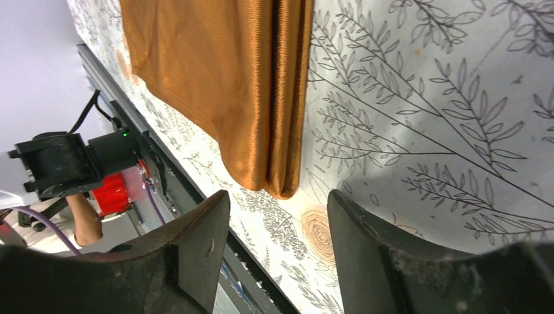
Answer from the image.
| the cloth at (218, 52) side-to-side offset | 1.5in to the left |
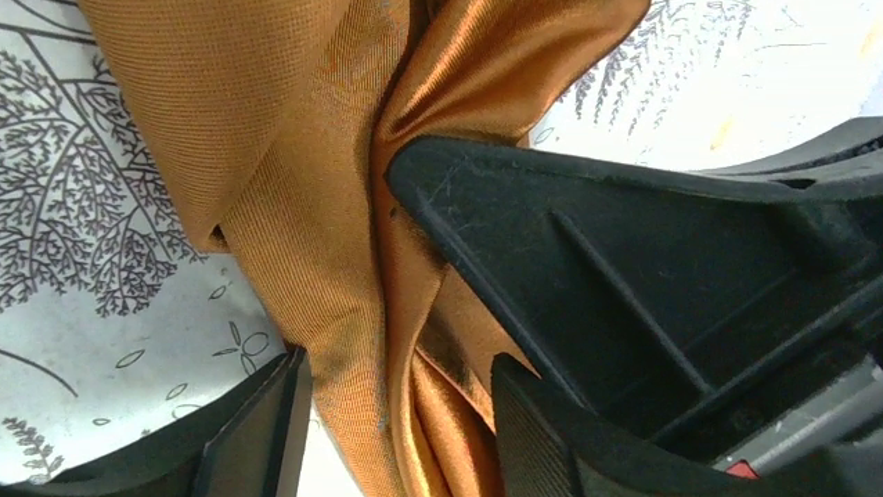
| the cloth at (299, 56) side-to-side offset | 0.6in to the left |
